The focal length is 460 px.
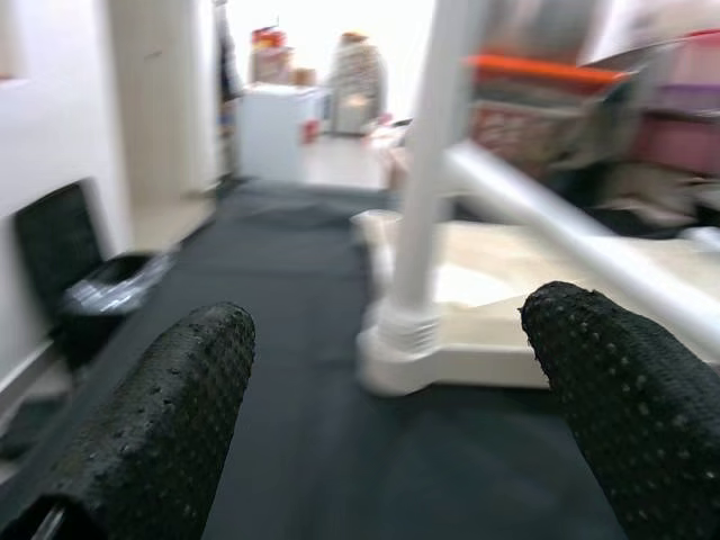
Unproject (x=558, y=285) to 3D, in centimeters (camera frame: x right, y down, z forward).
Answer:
(4.2, 0.3, 9.6)

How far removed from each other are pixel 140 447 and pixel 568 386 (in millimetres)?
72

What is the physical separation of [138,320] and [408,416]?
26.2cm

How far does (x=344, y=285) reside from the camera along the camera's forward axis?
51.0 cm

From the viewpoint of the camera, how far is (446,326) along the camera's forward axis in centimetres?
37.6

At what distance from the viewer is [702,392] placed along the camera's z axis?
6.1cm

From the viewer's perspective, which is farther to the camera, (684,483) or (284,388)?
(284,388)

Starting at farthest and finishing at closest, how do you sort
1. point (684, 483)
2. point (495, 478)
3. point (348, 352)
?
1. point (348, 352)
2. point (495, 478)
3. point (684, 483)

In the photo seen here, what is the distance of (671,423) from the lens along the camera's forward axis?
0.061 m

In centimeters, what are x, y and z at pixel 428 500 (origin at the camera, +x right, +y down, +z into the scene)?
(4.0, 13.7, 27.0)

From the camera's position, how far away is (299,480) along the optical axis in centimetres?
27.1

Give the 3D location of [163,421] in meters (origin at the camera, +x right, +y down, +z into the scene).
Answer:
(-0.027, 0.020, 0.062)

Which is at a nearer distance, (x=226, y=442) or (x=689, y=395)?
(x=689, y=395)

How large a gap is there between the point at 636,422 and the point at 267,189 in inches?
31.83

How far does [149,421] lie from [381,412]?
0.937 feet

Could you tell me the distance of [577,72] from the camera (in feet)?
3.058

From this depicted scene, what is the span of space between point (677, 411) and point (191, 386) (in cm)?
6.9

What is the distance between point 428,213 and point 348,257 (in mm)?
285

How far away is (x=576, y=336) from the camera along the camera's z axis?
0.082 metres

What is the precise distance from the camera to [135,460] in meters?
0.056

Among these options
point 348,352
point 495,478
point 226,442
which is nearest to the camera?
point 226,442

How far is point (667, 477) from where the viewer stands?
0.202ft
